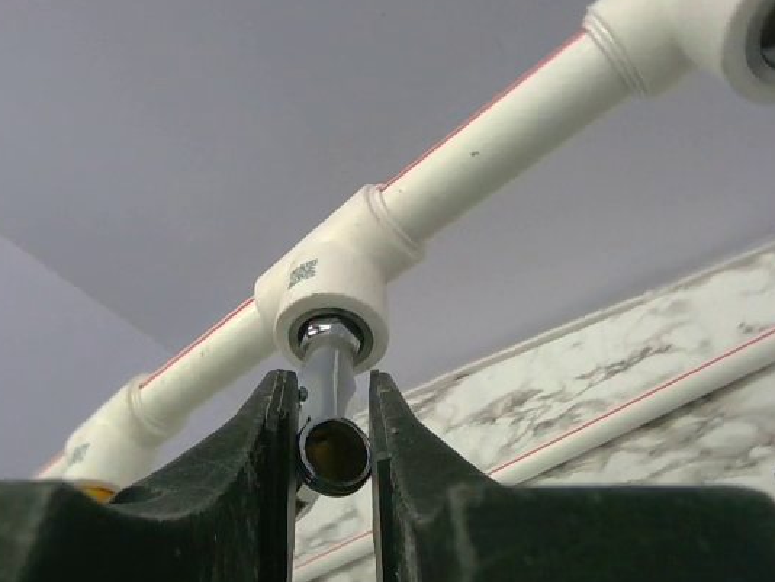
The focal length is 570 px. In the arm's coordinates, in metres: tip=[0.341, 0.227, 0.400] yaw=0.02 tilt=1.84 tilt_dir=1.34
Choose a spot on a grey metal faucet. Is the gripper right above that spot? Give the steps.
Grey metal faucet: at (328, 424)
Spot straight below the gripper: (340, 393)
Offset right in the picture: about -0.001 m
Offset up in the picture: about -0.013 m
Picture right, in the arm's axes = (cos(yaw), sin(yaw)) = (cos(0.02), sin(0.02)) = (1.000, 0.020)
Picture up, in the arm's axes = (-sin(yaw), cos(yaw)) = (-0.020, 1.000)
Move = offset right * picture right + offset up * picture up = -0.001 * (1.000, 0.020) + (-0.013) * (-0.020, 1.000) = (-0.001, -0.013) m
Goal = tip + move = (0.341, 0.227) + (-0.001, -0.013) = (0.340, 0.214) m
Length of the move = sqrt((-0.001)^2 + (-0.013)^2) = 0.013 m
Lined up (within 0.02 m)? 0.013 < 0.02, so yes
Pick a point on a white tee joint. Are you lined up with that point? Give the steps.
White tee joint: at (324, 289)
Spot straight below the gripper: (340, 393)
Offset right in the picture: about 0.005 m (as if seen from straight overhead; perspective puts the point's pixel left of the landing spot)
Offset up in the picture: about 0.036 m
Picture right, in the arm's axes = (cos(yaw), sin(yaw)) = (cos(0.02), sin(0.02)) = (1.000, 0.020)
Picture up, in the arm's axes = (-sin(yaw), cos(yaw)) = (-0.020, 1.000)
Move = offset right * picture right + offset up * picture up = 0.005 * (1.000, 0.020) + 0.036 * (-0.020, 1.000) = (0.004, 0.036) m
Goal = tip + move = (0.341, 0.227) + (0.004, 0.036) = (0.345, 0.263) m
Length of the move = sqrt(0.004^2 + 0.036^2) = 0.036 m
Lined up (within 0.02 m)? 0.036 >= 0.02, so no
